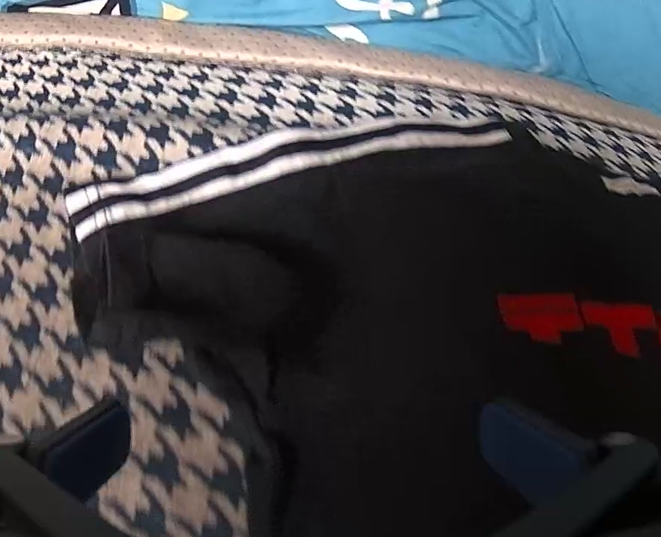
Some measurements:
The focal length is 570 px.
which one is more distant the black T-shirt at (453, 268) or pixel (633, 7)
pixel (633, 7)
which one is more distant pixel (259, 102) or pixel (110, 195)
pixel (259, 102)
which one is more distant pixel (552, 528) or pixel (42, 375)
pixel (42, 375)
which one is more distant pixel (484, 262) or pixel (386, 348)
pixel (484, 262)
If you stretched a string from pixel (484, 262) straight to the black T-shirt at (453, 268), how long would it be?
17 millimetres
